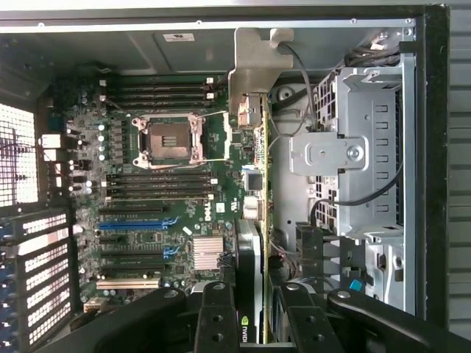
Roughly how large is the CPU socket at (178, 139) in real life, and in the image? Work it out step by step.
True span: about 8.6 cm
Endpoints: (138, 141), (200, 139)
Span in the image = sqrt((200 - 138)^2 + (141 - 139)^2) = 62 px
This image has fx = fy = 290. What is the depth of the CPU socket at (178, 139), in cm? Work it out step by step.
Distance = focal length * true span / span in the image = 290 * 8.6 / 62 = 40.2 cm
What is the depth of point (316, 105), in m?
0.410
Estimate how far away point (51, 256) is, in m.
0.358
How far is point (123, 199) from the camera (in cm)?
37.6
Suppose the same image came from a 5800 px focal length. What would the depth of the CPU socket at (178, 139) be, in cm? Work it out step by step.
Distance = focal length * true span / span in the image = 5800 * 8.6 / 62 = 804.5 cm
